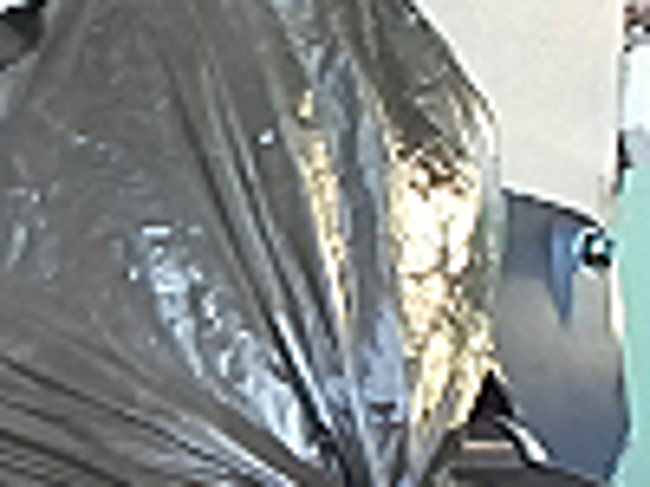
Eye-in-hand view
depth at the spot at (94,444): 12.3 cm
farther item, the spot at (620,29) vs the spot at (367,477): the spot at (620,29)
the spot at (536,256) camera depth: 71.4 cm
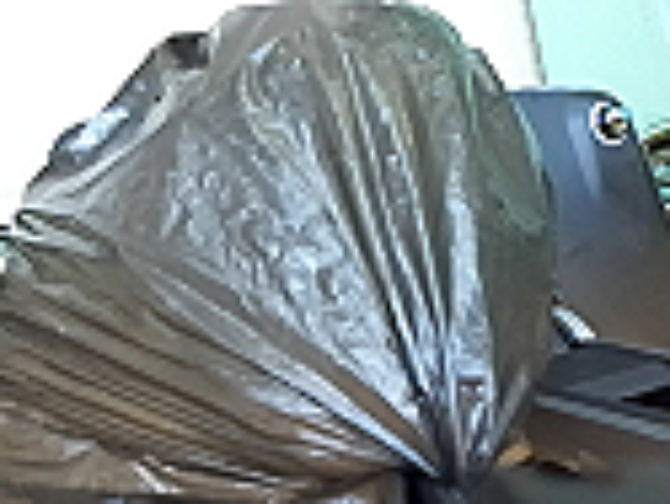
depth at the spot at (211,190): 14.3 cm
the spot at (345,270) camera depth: 12.9 cm
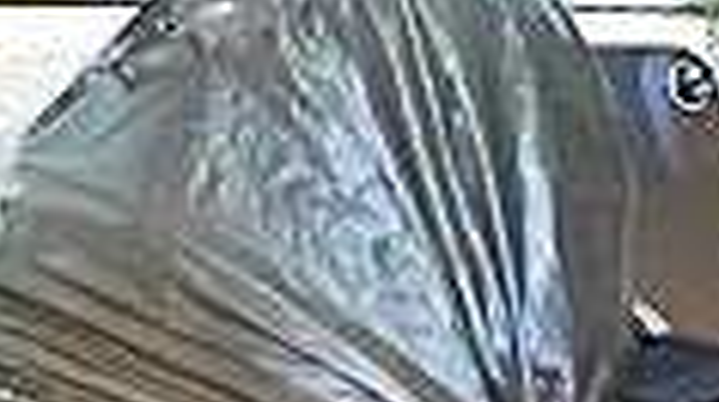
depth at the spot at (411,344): 12.1 cm
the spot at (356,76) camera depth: 14.9 cm
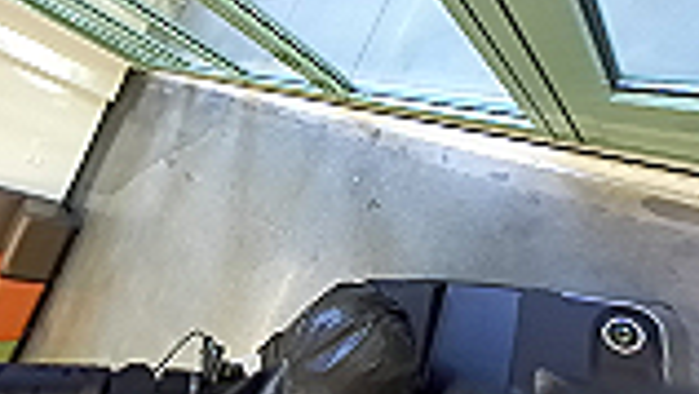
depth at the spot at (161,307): 218.2 cm
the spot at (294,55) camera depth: 140.9 cm
